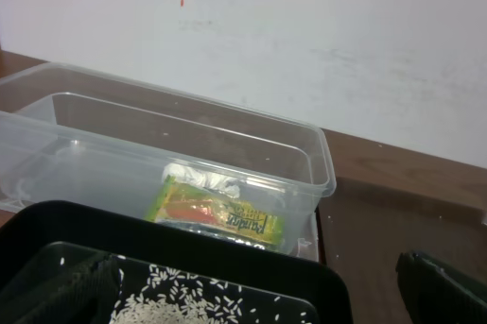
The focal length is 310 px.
To get my fingers lined up with the black tray seen at (60,229), which way and how far do I move sideways (mm)?
172 millimeters to the left

Tell me the distance from the viewpoint to the black tray seen at (60,229). Use mm.
267 millimeters

